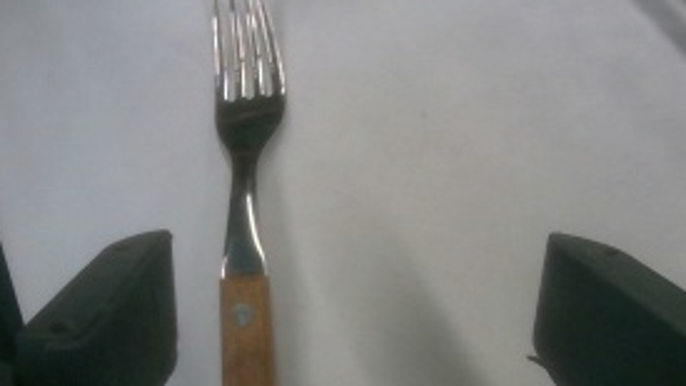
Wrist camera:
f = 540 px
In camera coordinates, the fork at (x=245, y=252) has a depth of 15.5cm.
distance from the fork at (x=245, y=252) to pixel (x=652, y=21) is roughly 14.4cm
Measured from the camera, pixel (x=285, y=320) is 15.6cm away.
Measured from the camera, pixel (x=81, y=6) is 20.7cm away.
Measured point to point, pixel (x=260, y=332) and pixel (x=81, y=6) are 15.0cm apart.
